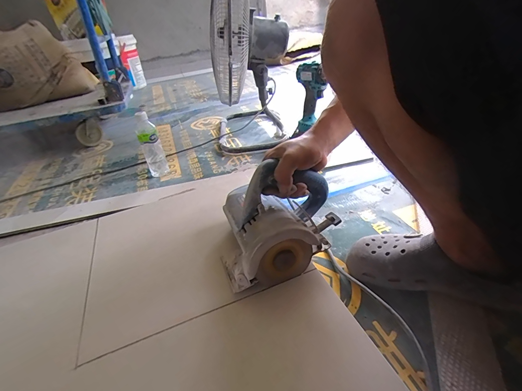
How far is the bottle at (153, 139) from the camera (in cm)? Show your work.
Opposite edges: (139, 111), (162, 176)
Actual span ~ 21.3 cm
Span in pixels = sqrt((162 - 139)**2 + (176 - 111)**2) = 69 px
Focal length ~ 280 px
Depth = focal length * actual span / span in pixels = 280 * 21.3 / 69 = 86.4 cm
